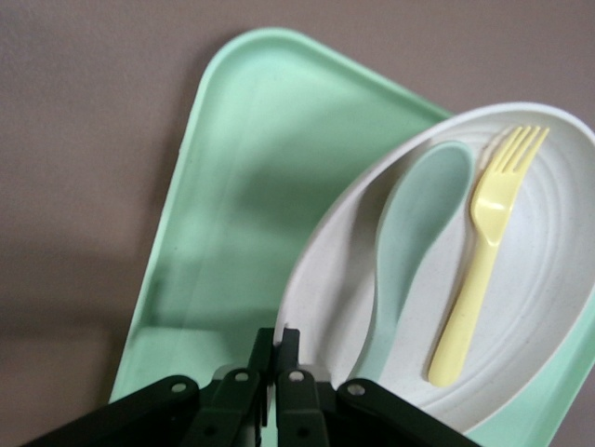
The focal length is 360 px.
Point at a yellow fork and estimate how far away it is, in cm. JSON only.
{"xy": [495, 196], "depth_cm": 17.3}
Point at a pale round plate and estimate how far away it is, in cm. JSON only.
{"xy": [540, 289], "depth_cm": 21.2}
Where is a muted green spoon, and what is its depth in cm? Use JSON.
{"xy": [424, 200], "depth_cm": 15.3}
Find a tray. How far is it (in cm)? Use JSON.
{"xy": [290, 118], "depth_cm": 16.3}
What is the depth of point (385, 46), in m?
0.17
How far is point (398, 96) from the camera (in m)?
0.17
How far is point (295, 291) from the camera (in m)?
0.15
